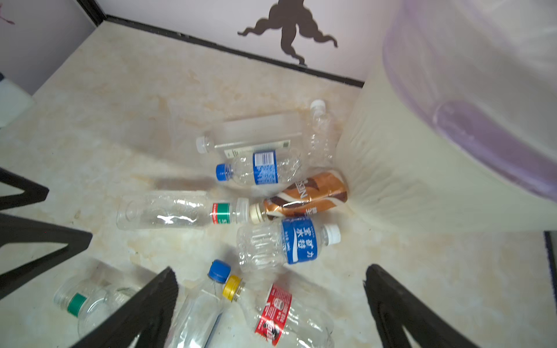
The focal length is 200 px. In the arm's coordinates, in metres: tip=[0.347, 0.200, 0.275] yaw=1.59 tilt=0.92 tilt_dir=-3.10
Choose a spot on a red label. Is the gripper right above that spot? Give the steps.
Red label: at (280, 313)
Going straight down, the gripper lands at: (272, 268)
Gap right in the picture ≈ 0.009 m
Gap up in the picture ≈ -0.049 m
Picture right, in the arm's axes = (cos(yaw), sin(yaw)) = (cos(1.59), sin(1.59)) = (-0.019, 1.000)
Picture up, in the arm's axes = (-sin(yaw), cos(yaw)) = (-1.000, -0.019)
Move = gap right × picture right + gap up × picture up = 0.009 × (-0.019, 1.000) + (-0.049) × (-1.000, -0.019) = (0.049, 0.010) m
Goal = tip + move = (0.347, 0.200) + (0.049, 0.010) = (0.396, 0.210) m
Distance to move = √(0.049² + 0.010²) = 0.050 m
Lined up (within 0.02 m)? 0.050 ≥ 0.02, so no
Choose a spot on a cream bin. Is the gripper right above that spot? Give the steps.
Cream bin: at (421, 165)
Going straight down, the gripper lands at: (272, 268)
Gap right in the picture ≈ 0.136 m
Gap up in the picture ≈ 0.078 m
Picture right, in the arm's axes = (cos(yaw), sin(yaw)) = (cos(1.59), sin(1.59)) = (-0.019, 1.000)
Picture up, in the arm's axes = (-sin(yaw), cos(yaw)) = (-1.000, -0.019)
Move = gap right × picture right + gap up × picture up = 0.136 × (-0.019, 1.000) + 0.078 × (-1.000, -0.019) = (-0.081, 0.135) m
Goal = tip + move = (0.347, 0.200) + (-0.081, 0.135) = (0.266, 0.335) m
Distance to move = √((-0.081)² + 0.135²) = 0.157 m
Lined up (within 0.02 m)? 0.157 ≥ 0.02, so no
